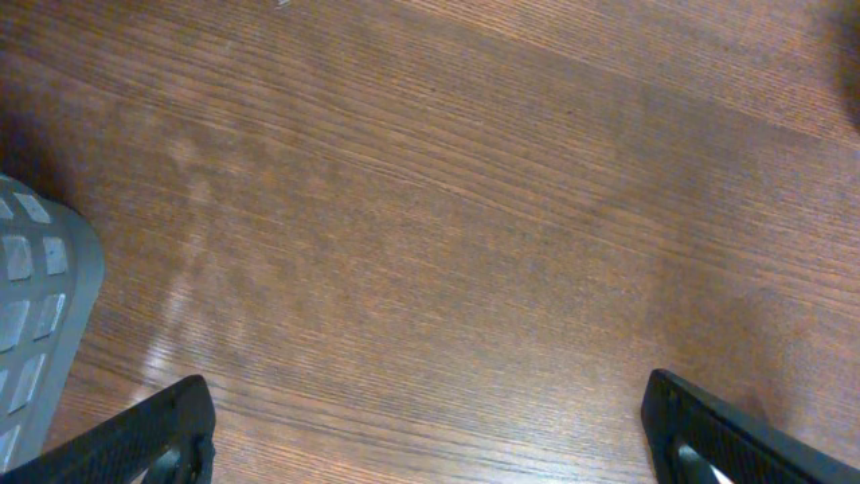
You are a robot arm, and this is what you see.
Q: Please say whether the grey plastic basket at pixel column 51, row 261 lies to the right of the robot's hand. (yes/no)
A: no
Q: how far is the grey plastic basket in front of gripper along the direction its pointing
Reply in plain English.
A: For the fingertips to be even with the grey plastic basket, the arm must advance 107 millimeters.
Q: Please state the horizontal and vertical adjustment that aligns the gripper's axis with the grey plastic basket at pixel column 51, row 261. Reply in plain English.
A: Aligning the claw with the grey plastic basket at pixel column 51, row 261 in the tool frame takes 177 millimeters left and 25 millimeters down.
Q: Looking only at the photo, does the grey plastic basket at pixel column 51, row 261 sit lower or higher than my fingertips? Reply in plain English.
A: In the photo, the grey plastic basket at pixel column 51, row 261 appears higher than the fingertips.
